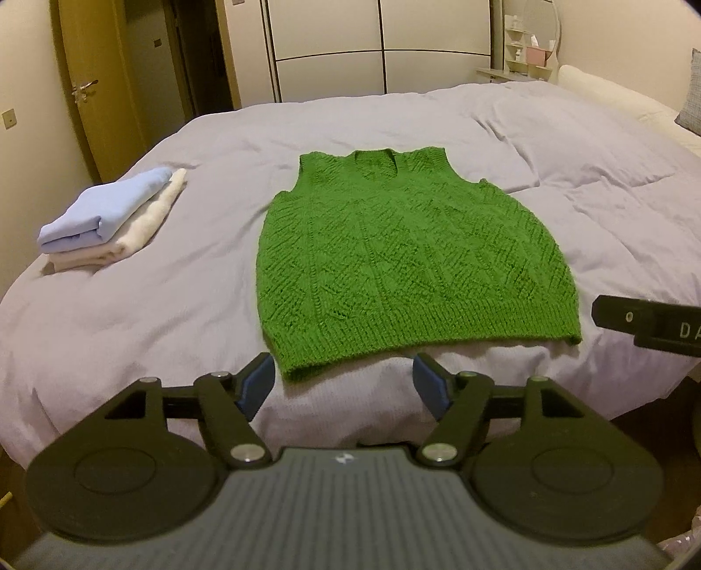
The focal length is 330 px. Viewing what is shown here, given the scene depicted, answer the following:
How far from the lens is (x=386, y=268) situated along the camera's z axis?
38.2 cm

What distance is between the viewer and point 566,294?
0.34 metres

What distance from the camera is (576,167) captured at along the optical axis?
61.8 cm

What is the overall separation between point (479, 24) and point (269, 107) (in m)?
1.83

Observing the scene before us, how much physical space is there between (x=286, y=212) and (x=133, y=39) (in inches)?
132.24

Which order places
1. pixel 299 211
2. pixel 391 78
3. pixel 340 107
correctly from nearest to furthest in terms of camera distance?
pixel 299 211, pixel 340 107, pixel 391 78

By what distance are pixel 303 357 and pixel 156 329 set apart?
7.72 inches

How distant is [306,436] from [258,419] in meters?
0.05

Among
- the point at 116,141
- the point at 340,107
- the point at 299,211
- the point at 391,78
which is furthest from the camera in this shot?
the point at 391,78

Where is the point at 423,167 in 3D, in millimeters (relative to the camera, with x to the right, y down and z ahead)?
(157, -252, 664)

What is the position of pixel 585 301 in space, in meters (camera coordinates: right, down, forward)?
(0.302, 0.021, 0.342)

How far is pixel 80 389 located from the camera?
0.27 meters

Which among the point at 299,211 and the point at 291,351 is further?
the point at 299,211

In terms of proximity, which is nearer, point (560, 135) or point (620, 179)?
point (620, 179)

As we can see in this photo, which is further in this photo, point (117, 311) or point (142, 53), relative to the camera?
point (142, 53)

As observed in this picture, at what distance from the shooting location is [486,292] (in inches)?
13.52

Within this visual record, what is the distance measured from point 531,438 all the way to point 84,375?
1.414 feet

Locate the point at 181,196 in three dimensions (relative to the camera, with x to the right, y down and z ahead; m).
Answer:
(-0.381, -0.199, 0.650)

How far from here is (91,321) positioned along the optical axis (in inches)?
13.75

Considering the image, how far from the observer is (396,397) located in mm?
287

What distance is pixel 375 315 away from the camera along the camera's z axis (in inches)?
13.00

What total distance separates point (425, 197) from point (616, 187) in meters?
0.52

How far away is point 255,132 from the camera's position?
0.84 metres
